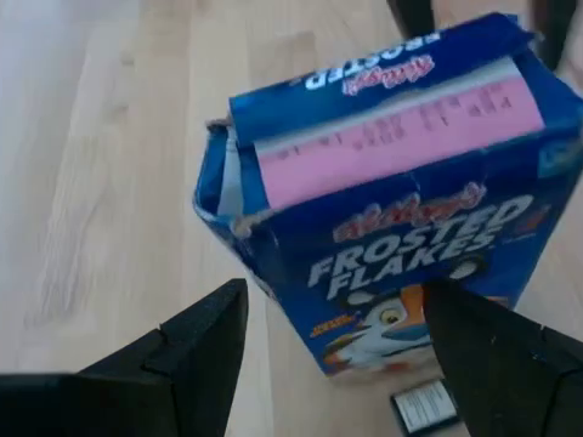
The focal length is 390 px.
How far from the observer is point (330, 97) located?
7.7cm

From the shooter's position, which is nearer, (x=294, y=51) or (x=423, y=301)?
(x=423, y=301)

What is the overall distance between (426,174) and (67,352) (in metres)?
0.212

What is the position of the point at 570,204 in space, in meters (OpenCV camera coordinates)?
(0.132, -0.007, 0.183)

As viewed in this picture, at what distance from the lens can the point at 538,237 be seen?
88 mm

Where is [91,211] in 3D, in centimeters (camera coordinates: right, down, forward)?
(-12.3, -0.4, 24.4)

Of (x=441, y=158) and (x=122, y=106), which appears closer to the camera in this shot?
(x=441, y=158)

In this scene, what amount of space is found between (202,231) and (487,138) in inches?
6.92

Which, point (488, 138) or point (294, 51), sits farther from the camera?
point (294, 51)

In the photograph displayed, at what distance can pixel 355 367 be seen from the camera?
15.3 centimetres

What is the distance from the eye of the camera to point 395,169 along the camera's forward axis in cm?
6.7

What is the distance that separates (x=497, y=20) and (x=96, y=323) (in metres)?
0.217

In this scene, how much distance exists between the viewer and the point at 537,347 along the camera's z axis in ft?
0.213

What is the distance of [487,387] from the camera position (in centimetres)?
7.6

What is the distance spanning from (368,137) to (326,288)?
0.120ft

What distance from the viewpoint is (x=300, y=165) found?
0.231ft

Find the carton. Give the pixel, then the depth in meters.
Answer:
[392,208], 0.070 meters

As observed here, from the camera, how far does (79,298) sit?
0.218m
